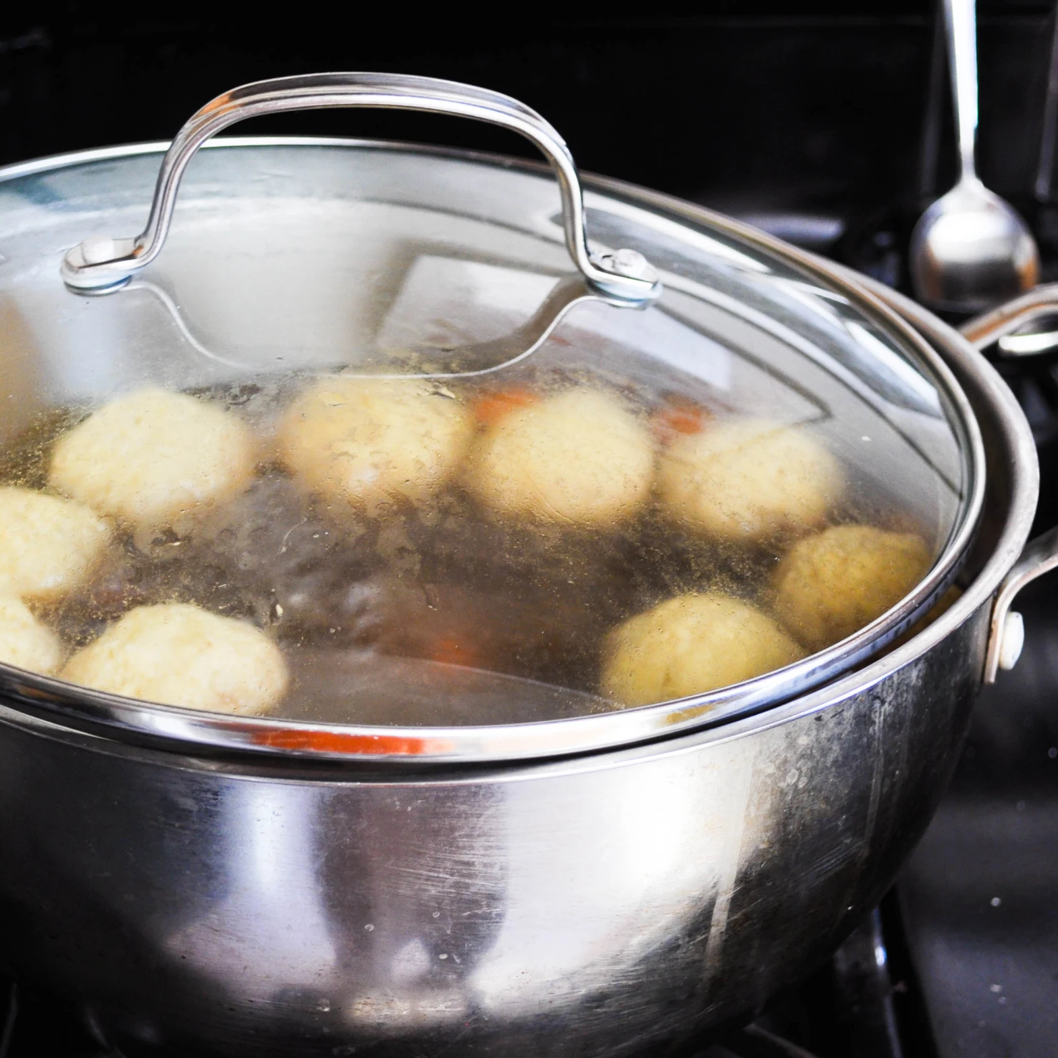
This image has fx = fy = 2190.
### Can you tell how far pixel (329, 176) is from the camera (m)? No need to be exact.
That's 0.57 m.

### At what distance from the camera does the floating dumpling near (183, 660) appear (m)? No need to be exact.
The camera is 0.45 m from the floating dumpling near (183, 660).

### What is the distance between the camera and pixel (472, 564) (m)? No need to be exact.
The depth is 0.47 m.

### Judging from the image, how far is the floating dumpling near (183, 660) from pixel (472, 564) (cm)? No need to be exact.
I get 7 cm.

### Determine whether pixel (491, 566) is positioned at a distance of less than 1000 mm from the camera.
yes

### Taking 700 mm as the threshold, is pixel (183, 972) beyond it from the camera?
no

